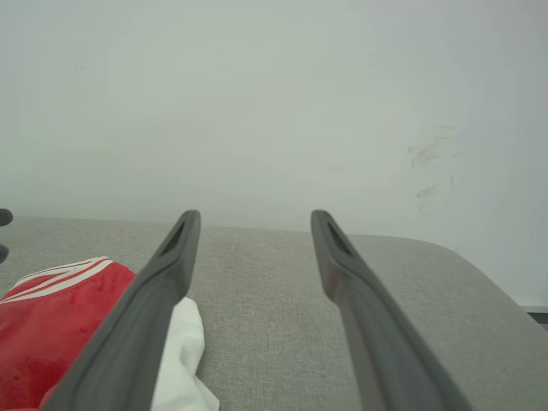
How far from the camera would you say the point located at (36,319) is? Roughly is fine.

The point located at (36,319) sits about 19cm away.

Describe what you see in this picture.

Between two grey gripper fingers there is a grey surface against a pale, slightly scuffed wall, with red and white fabric-like material at the lower left.

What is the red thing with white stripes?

It looks like a piece of fabric, possibly a garment.

